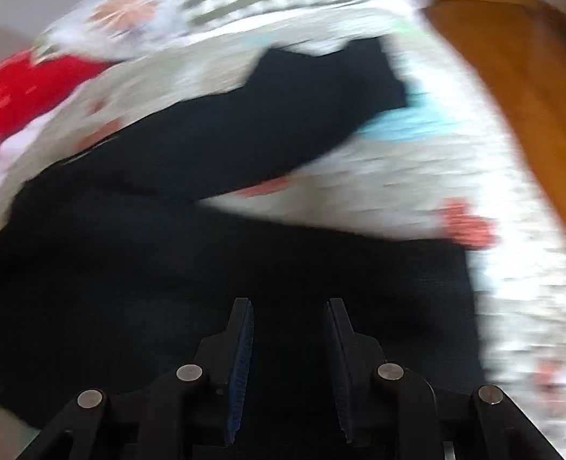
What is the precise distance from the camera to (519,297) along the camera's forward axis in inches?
6.09

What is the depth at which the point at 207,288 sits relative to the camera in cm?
19.5

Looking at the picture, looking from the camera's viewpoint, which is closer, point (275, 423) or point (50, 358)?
point (275, 423)

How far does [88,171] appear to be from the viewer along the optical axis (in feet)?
1.019

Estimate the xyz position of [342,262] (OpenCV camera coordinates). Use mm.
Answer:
(33, 19, 185)

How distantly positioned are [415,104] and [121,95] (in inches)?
18.47

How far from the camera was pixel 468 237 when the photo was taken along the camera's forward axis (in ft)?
0.592

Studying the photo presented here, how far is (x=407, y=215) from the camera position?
7.72 inches

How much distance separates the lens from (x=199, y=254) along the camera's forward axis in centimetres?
21.2

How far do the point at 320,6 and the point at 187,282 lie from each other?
579 mm

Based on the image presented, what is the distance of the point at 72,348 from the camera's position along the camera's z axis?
184mm

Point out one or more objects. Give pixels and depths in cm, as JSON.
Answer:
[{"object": "pants", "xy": [183, 274], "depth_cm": 20.4}]

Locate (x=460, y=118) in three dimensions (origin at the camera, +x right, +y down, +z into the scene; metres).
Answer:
(0.157, -0.098, 0.254)

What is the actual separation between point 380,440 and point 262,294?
12.4 cm

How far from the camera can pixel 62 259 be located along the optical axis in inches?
9.09

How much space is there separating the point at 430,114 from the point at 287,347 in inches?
8.62

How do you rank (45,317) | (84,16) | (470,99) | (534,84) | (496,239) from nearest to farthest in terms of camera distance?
(496,239)
(45,317)
(470,99)
(84,16)
(534,84)

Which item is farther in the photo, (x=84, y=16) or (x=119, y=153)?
(x=84, y=16)
